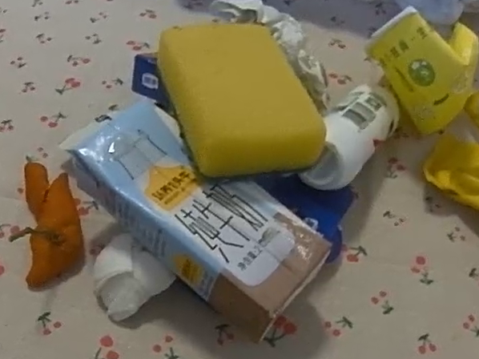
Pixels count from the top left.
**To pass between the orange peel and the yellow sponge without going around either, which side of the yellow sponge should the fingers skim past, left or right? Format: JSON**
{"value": "left"}

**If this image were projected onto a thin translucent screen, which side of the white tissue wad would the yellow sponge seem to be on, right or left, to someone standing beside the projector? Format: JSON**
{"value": "right"}

